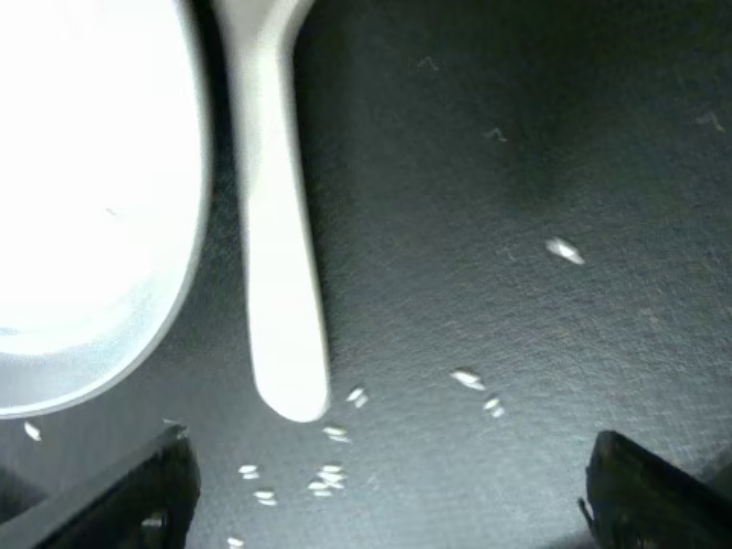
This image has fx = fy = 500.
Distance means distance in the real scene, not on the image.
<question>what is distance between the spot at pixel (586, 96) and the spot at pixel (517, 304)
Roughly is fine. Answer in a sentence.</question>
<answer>The spot at pixel (517, 304) lies at a distance from the spot at pixel (586, 96) of about 2 inches.</answer>
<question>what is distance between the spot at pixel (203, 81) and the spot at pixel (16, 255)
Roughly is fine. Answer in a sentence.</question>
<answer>The spot at pixel (16, 255) lies at a distance from the spot at pixel (203, 81) of about 3 inches.</answer>
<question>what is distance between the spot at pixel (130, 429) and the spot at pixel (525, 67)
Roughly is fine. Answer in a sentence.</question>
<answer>The spot at pixel (525, 67) lies at a distance from the spot at pixel (130, 429) of about 7 inches.</answer>
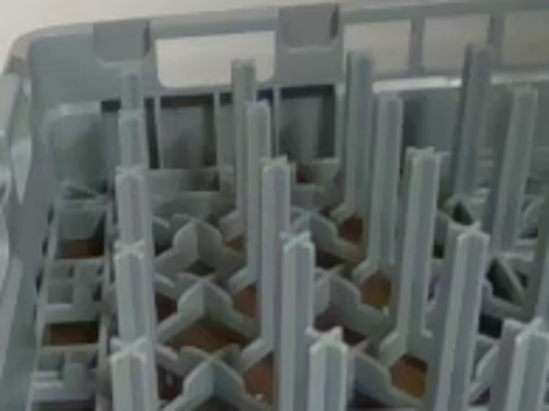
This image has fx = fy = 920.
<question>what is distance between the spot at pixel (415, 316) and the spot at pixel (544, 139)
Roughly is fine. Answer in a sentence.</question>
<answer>The spot at pixel (544, 139) lies at a distance from the spot at pixel (415, 316) of about 6 inches.</answer>
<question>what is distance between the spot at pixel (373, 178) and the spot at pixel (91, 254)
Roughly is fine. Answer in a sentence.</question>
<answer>The spot at pixel (91, 254) lies at a distance from the spot at pixel (373, 178) of about 5 inches.</answer>
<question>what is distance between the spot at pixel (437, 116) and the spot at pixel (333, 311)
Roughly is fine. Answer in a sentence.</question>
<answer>The spot at pixel (333, 311) lies at a distance from the spot at pixel (437, 116) of about 6 inches.</answer>
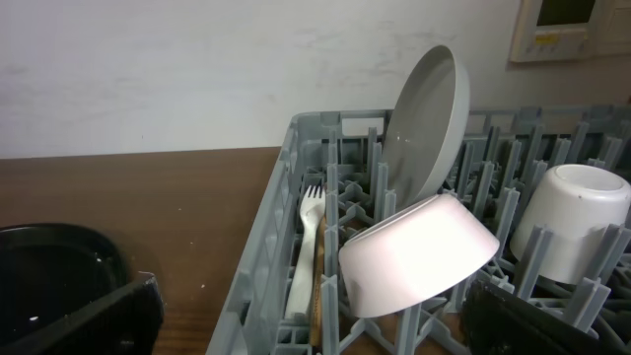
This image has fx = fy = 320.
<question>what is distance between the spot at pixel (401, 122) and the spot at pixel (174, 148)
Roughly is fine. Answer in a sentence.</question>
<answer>The spot at pixel (174, 148) lies at a distance from the spot at pixel (401, 122) of about 18 inches.</answer>
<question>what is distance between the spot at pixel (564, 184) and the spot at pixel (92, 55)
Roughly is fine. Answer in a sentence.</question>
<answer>The spot at pixel (92, 55) lies at a distance from the spot at pixel (564, 184) of about 27 inches.</answer>
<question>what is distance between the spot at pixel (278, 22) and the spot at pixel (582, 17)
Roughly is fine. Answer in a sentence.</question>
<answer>The spot at pixel (582, 17) lies at a distance from the spot at pixel (278, 22) of about 19 inches.</answer>
